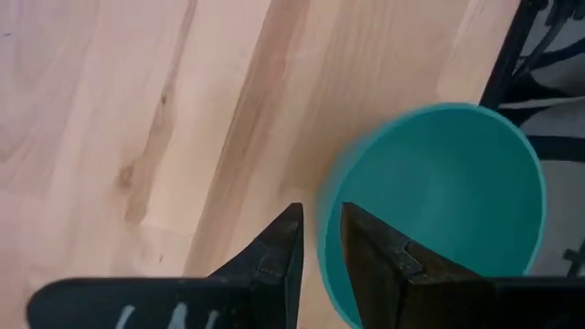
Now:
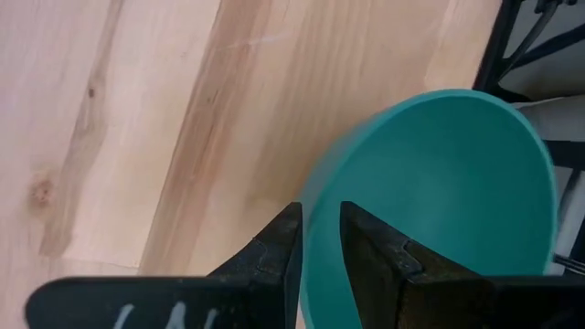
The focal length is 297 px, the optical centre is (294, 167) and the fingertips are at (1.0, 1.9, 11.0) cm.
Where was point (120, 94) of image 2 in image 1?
[184, 100]
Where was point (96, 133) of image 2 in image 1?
[166, 131]
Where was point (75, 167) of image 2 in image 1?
[151, 156]
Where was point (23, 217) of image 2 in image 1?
[113, 194]
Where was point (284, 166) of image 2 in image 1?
[310, 160]
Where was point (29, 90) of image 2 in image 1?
[121, 98]
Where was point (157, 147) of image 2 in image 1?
[211, 142]
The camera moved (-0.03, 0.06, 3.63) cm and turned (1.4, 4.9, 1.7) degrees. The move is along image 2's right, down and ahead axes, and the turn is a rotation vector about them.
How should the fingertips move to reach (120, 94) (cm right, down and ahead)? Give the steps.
Match in image 1: (184, 100)
Lens distortion: small
Corrected for the turn = (184, 100) rotated by (-1.4, -4.9, -1.7) degrees = (153, 109)
Shift in x = 153 - 120 = 33 px
Pixels from centre = 153 - 294 = -141 px
Depth = (focal length * move right - pixels from centre * move ahead) / shift = (297 * (-0.03) - (-141) * 3.63) / 33 = (-8.91 - (-511.83)) / 33 = 502.92 / 33 = 15.2 cm
Right of the camera = (x - centre x) * depth / focal length = (120 - 294) * 15.2 / 297 = -8.9 cm
Down from the camera = (y - centre y) * depth / focal length = (94 - 167) * 15.2 / 297 = -3.7 cm
From the fingertips = (right, down, depth) - fingertips = (-8.9, -3.7, 15.2) - (1.0, 1.9, 11.0) = (-9.9, -5.6, 4.2) cm
Between the fingers? no
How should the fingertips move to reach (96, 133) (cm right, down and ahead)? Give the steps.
Match in image 1: (166, 131)
Lens distortion: small
Corrected for the turn = (166, 131) rotated by (-1.4, -4.9, -1.7) degrees = (134, 141)
Shift in x = 134 - 96 = 38 px
Pixels from centre = 134 - 294 = -160 px
Depth = (focal length * move right - pixels from centre * move ahead) / shift = (297 * (-0.03) - (-160) * 3.63) / 38 = (-8.91 - (-580.8)) / 38 = 571.89 / 38 = 15.0 cm
Right of the camera = (x - centre x) * depth / focal length = (96 - 294) * 15.0 / 297 = -10.0 cm
Down from the camera = (y - centre y) * depth / focal length = (133 - 167) * 15.0 / 297 = -1.7 cm
From the fingertips = (right, down, depth) - fingertips = (-10.0, -1.7, 15.0) - (1.0, 1.9, 11.0) = (-11.0, -3.6, 4.0) cm
Between the fingers? no
